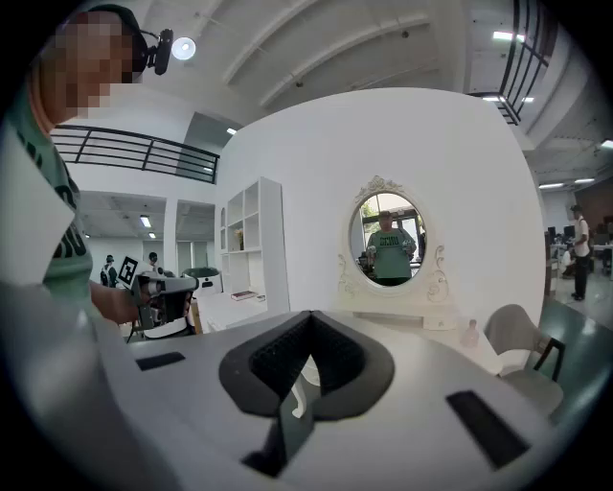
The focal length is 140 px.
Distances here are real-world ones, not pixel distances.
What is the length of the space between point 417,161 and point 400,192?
0.224 meters

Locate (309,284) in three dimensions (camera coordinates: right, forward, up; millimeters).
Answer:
(7, 1173, -343)

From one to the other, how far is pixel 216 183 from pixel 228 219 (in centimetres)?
213.7

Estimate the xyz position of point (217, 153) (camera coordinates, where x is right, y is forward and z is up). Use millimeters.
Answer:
(-2458, 3178, 2399)

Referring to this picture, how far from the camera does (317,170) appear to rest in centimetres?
113.7

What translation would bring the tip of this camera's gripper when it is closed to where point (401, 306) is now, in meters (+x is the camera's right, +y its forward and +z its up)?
(0.530, 0.593, -0.306)

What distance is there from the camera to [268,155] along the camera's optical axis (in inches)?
64.02

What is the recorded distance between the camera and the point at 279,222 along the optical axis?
4.468 ft

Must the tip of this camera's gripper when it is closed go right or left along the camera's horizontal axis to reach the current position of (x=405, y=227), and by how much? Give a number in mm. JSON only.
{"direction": "right", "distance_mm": 578}

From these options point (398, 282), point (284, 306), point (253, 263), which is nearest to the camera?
point (398, 282)

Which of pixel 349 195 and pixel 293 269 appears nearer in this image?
pixel 349 195

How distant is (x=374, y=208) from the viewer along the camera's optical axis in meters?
0.879

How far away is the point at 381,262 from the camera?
85.6 centimetres

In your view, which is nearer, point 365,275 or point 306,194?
point 365,275

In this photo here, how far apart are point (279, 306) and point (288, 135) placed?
1.785 metres

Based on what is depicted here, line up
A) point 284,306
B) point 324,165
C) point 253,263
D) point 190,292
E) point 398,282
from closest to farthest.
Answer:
point 190,292
point 398,282
point 324,165
point 284,306
point 253,263

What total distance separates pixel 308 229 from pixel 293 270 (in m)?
0.407

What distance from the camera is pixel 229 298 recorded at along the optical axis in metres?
1.540

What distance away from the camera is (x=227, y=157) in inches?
104.91

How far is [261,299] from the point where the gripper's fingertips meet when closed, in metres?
1.449

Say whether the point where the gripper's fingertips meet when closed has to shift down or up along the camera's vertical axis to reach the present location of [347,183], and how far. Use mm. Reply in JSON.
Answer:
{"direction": "up", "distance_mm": 470}

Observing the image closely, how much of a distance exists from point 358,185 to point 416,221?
42.7 cm

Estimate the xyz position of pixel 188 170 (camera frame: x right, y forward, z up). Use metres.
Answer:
(-2.876, 2.650, 1.729)

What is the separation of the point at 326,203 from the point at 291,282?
0.764 meters

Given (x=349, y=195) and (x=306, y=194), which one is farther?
(x=306, y=194)

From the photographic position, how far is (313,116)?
3.884ft

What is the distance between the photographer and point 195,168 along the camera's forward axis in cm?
279.2
